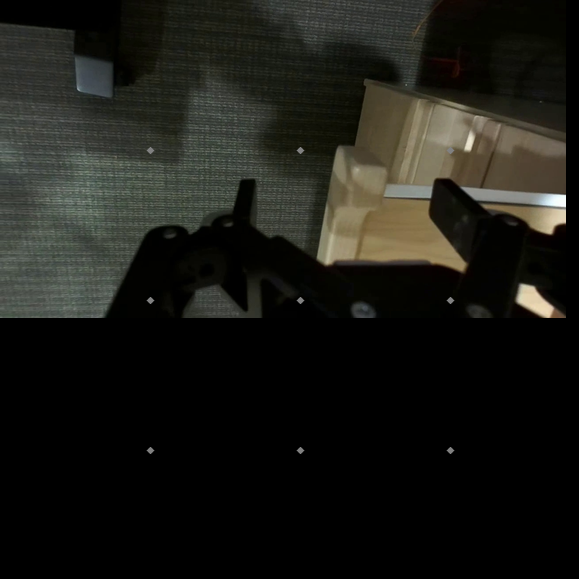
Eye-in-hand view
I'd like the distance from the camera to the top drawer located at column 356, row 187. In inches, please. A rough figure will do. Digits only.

7

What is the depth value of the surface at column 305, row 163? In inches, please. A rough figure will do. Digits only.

37

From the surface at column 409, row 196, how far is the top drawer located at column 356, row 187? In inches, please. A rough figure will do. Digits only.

2

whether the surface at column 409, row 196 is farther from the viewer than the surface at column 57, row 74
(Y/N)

N

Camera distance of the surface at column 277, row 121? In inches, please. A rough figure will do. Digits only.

35

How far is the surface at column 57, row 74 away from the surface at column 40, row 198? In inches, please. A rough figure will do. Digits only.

13

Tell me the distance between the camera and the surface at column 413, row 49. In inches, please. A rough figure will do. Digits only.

34

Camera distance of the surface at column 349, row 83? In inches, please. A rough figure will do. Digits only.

34

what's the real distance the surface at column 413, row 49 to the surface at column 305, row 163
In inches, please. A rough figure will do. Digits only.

17

